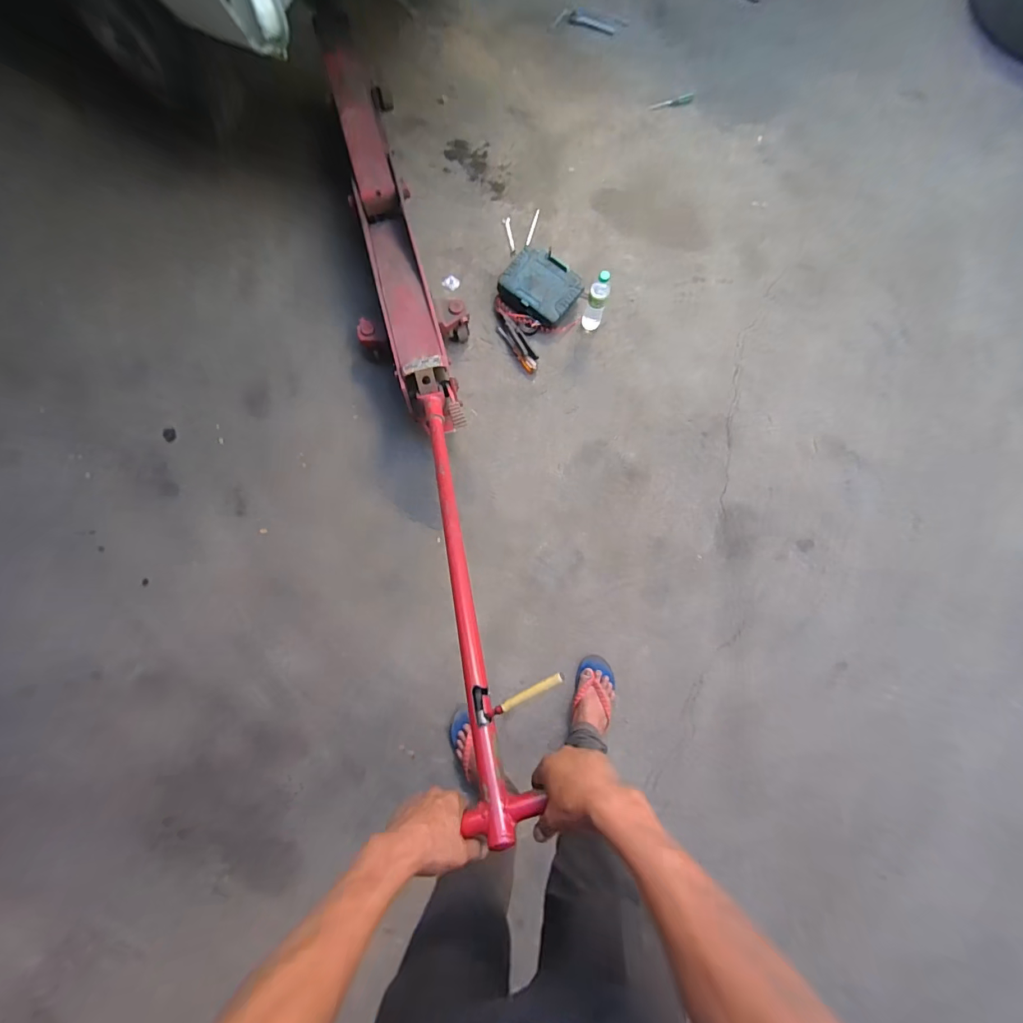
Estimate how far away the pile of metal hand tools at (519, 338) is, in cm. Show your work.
Opposite edges: (496, 310), (536, 371)
True size ≈ 23.5 cm
Size in pixels = √((536 − 496)² + (371 − 310)²) = 73 px
Focal length ≈ 430 px
Distance = focal length × true size / size in pixels = 430 × 23.5 / 73 = 138.4 cm
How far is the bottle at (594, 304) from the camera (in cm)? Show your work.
Opposite edges: (606, 270), (587, 332)
True size ≈ 20.1 cm
Size in pixels = √((606 − 587)² + (332 − 270)²) = 65 px
Distance = focal length × true size / size in pixels = 430 × 20.1 / 65 = 133.0 cm
